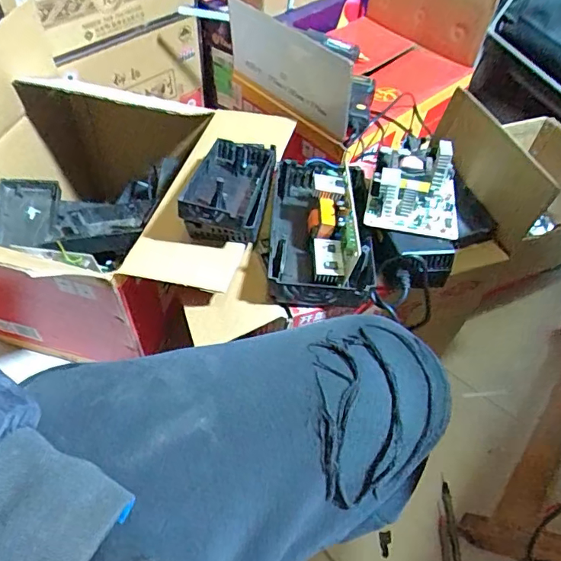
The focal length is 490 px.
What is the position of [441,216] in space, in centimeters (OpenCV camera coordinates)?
(19.6, -7.7, 59.2)

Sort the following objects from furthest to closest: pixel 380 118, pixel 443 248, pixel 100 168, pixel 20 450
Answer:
pixel 100 168 > pixel 380 118 > pixel 443 248 > pixel 20 450

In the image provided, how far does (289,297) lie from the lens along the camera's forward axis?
0.565 meters

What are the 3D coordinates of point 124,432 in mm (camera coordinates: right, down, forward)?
(-94, 91, 294)

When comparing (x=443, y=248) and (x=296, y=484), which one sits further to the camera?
(x=443, y=248)

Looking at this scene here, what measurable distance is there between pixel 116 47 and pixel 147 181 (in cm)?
24.2

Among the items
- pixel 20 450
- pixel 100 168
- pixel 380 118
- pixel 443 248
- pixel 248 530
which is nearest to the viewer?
pixel 20 450

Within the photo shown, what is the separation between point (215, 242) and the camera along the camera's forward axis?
2.027 feet

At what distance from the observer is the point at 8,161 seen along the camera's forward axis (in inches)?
30.50

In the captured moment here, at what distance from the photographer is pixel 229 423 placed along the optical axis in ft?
0.970

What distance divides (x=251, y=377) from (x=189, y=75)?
2.938ft

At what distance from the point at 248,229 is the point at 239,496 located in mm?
365

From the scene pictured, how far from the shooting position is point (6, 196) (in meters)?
0.761

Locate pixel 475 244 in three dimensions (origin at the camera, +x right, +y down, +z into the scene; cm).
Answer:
(26.1, -4.9, 65.4)

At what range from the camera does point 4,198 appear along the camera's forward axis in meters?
0.761

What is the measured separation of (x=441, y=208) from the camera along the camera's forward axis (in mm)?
607

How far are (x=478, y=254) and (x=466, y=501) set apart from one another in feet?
1.158

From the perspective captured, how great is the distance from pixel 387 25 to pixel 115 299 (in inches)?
29.80

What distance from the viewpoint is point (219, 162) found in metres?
0.687

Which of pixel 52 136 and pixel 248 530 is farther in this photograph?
pixel 52 136

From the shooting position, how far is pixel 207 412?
0.976 feet

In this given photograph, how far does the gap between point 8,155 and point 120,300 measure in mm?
341
